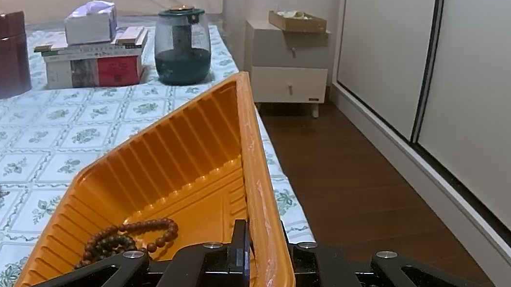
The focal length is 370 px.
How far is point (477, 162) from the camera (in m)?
1.085
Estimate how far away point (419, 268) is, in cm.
7.9
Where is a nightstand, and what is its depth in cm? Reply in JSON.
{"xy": [286, 65], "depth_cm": 185.0}
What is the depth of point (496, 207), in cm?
98.9
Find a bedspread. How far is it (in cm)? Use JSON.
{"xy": [35, 137], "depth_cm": 51.8}
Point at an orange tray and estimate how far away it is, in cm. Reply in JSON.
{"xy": [194, 168], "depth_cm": 35.2}
